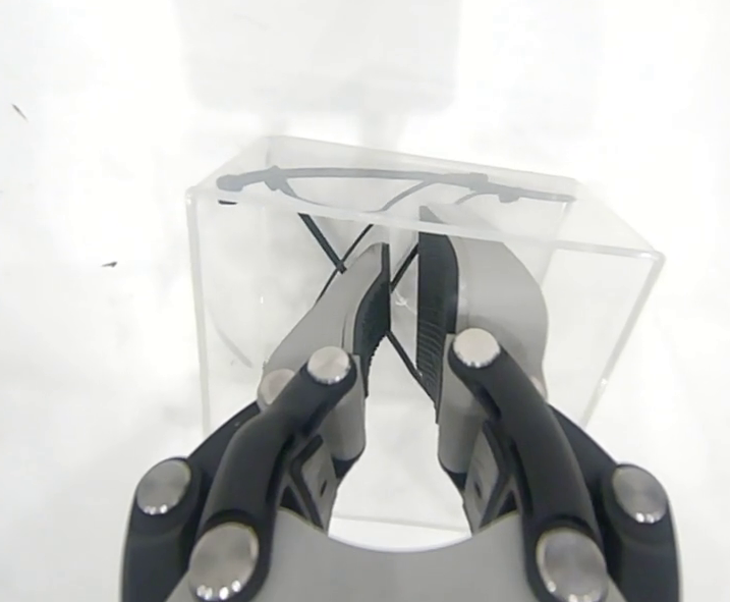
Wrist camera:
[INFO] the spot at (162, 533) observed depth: 0.073 metres
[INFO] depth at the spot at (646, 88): 0.102 metres
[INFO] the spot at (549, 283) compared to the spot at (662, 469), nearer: the spot at (549, 283)
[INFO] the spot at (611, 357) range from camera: 0.152 metres
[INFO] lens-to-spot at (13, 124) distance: 0.124 metres
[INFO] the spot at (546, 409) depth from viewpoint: 0.079 metres
